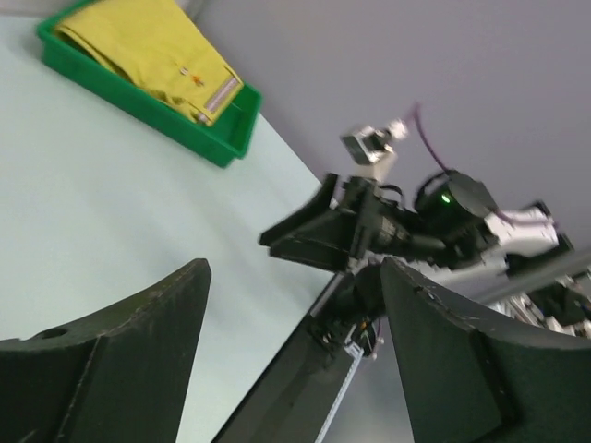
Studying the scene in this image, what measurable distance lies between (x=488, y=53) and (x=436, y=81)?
105 millimetres

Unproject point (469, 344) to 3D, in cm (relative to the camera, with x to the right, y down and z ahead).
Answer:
(3.6, 2.5, 7.5)

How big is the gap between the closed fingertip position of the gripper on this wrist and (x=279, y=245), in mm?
212

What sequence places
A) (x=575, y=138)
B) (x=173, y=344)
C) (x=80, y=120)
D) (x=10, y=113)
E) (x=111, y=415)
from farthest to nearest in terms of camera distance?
(x=575, y=138), (x=80, y=120), (x=10, y=113), (x=173, y=344), (x=111, y=415)

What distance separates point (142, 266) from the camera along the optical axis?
1.653ft

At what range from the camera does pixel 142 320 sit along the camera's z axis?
87 mm

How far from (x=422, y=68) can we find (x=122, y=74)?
0.583 meters

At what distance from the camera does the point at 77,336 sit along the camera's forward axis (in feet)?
0.235

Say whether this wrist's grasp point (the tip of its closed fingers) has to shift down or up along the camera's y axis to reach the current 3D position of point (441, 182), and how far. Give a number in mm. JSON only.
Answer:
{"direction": "up", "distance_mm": 63}

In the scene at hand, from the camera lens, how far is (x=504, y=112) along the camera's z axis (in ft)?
2.339

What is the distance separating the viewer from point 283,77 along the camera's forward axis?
0.903 m

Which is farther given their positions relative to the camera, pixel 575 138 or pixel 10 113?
pixel 575 138

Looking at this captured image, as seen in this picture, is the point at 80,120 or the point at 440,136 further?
the point at 440,136

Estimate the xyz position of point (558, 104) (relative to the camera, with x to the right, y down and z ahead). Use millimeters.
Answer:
(486, -224, 669)

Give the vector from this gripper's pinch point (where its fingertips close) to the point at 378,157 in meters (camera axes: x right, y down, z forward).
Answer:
(0.088, -0.091, 0.244)

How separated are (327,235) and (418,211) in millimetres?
112

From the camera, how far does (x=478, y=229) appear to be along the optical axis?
1.461ft

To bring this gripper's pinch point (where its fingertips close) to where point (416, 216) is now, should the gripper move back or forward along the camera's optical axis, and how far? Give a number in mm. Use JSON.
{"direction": "forward", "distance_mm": 257}

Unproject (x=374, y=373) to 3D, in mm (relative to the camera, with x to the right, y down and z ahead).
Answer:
(143, 282, 679)

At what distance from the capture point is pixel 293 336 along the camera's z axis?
0.606m

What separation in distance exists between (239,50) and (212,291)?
2.194 feet

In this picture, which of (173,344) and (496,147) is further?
(496,147)

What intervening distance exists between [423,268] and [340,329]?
0.213 metres

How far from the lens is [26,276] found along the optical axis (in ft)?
1.344

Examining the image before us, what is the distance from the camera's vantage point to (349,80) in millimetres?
832

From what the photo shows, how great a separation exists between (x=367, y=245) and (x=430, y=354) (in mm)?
286

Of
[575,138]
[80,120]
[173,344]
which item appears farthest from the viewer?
[575,138]
